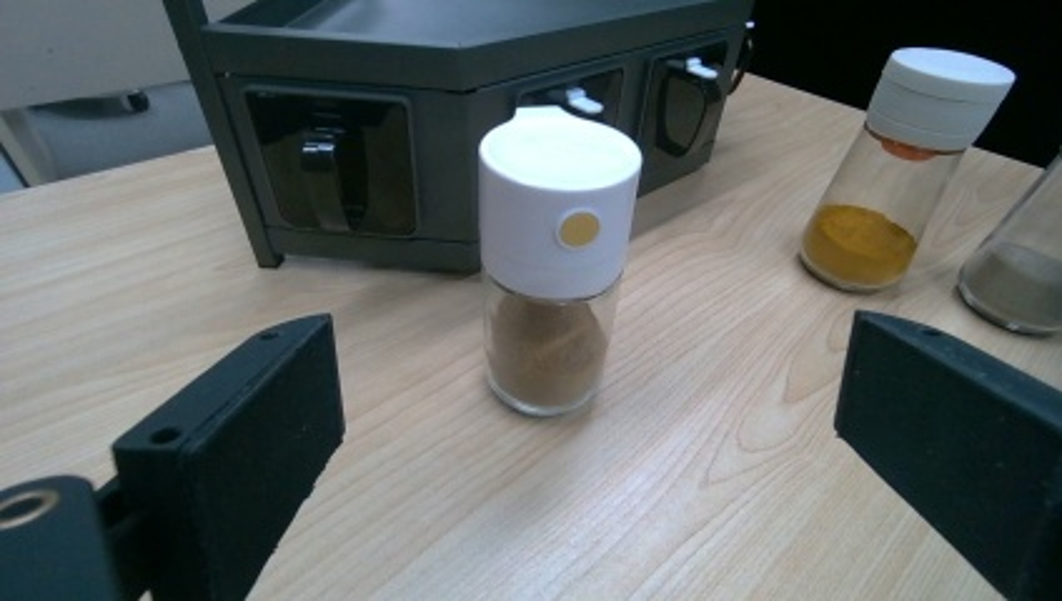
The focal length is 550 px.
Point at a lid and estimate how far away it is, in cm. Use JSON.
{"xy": [943, 88], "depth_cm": 30.7}
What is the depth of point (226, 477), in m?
0.065
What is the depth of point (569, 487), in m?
0.274
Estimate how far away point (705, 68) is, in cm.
41.0
